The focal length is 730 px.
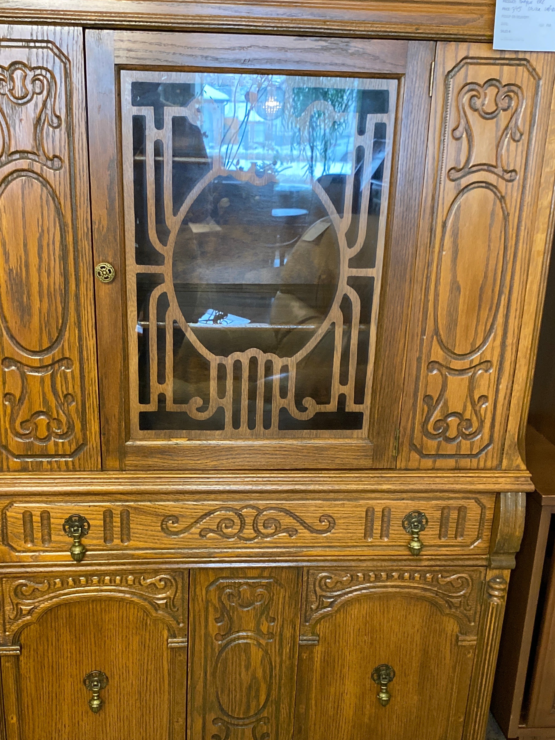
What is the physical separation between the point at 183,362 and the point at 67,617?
57cm

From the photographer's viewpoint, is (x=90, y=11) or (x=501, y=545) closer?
(x=90, y=11)

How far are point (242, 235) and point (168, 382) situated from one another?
31 centimetres

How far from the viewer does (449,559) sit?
60.3 inches

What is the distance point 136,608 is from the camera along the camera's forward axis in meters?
1.46

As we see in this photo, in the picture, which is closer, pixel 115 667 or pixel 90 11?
pixel 90 11

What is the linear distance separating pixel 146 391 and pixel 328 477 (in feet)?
1.30

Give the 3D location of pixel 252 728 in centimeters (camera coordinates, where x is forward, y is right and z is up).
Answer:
(155, -5, -78)

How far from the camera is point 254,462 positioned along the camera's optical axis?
143cm

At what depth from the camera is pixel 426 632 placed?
5.13 ft

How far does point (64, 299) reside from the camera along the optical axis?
1.31 meters

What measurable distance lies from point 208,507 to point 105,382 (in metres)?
0.32

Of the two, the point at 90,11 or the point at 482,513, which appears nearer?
the point at 90,11

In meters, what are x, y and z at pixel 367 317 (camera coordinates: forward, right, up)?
(1.43, 0.17, 0.10)

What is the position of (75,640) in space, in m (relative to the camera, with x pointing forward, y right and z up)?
(1.45, -0.42, -0.56)

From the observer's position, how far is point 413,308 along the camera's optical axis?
1.41m

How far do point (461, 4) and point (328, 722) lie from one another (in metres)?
1.43

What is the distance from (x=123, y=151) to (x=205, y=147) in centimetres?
14

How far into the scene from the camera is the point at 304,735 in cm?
157

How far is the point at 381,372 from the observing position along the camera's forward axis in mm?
1434

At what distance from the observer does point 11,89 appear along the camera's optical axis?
1231 mm
